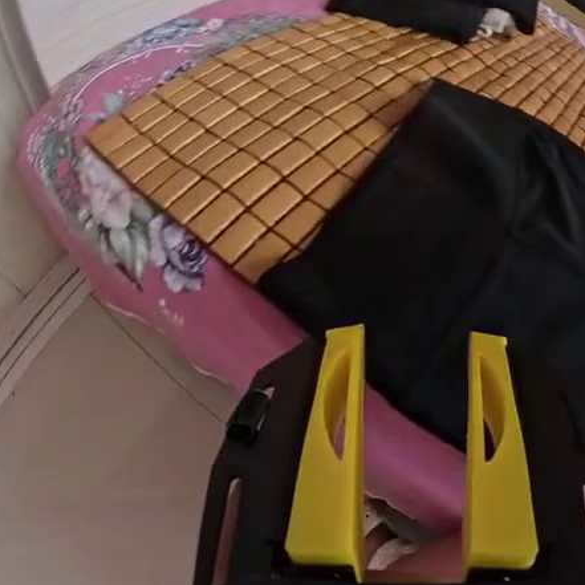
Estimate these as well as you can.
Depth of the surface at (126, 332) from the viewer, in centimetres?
The surface at (126, 332) sits about 84.3 centimetres away.
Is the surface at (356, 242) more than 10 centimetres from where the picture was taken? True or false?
True.
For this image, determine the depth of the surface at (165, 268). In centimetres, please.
Close to 30.5 centimetres.
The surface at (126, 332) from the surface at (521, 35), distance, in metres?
I get 1.015 metres.
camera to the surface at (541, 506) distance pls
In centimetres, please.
The depth is 5.3 centimetres.
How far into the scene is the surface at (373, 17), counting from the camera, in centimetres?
Approximately 46.6 centimetres.
